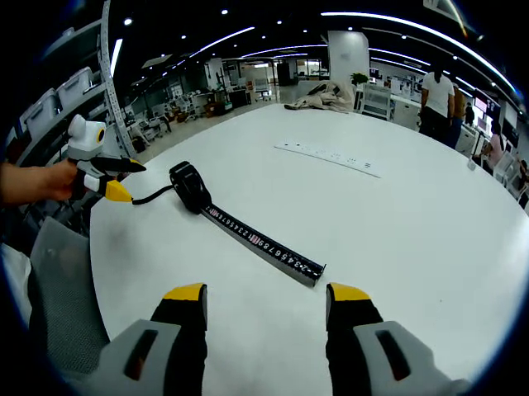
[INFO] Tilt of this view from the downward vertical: 50°
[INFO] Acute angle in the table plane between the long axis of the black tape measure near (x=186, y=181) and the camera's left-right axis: 37°
